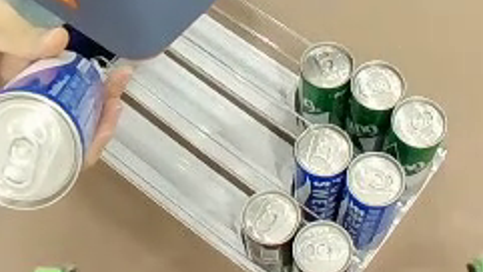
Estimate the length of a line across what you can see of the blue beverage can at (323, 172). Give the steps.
True span ≈ 4.4 cm
Endpoints: (296, 171), (346, 174)
Span in pixels = sqrt((346 - 296)^2 + (174 - 171)^2) = 50 px
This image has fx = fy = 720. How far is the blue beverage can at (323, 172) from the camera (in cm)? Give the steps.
Distance from the camera = focal length * true span / span in pixels = 720 * 4.4 / 50 = 63.4 cm
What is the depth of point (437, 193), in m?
0.76
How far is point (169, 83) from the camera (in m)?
0.83
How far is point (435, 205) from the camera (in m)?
0.75
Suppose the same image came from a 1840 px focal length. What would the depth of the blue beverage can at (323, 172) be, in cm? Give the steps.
Distance from the camera = focal length * true span / span in pixels = 1840 * 4.4 / 50 = 161.9 cm
